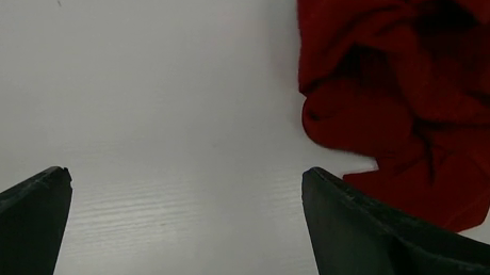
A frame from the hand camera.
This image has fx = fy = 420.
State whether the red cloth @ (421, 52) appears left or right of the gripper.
The red cloth @ (421, 52)? right.

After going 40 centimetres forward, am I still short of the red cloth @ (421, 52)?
no

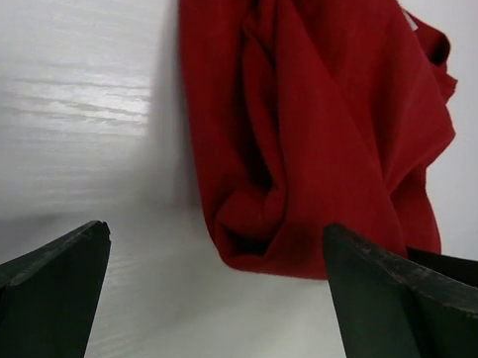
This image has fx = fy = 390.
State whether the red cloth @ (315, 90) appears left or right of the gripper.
The red cloth @ (315, 90)? right.

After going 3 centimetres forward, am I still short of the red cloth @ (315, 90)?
yes

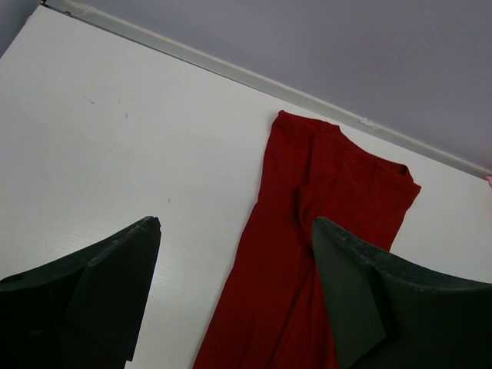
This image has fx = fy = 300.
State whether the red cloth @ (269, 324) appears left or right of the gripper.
The red cloth @ (269, 324)? right.

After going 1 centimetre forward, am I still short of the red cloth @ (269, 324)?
yes

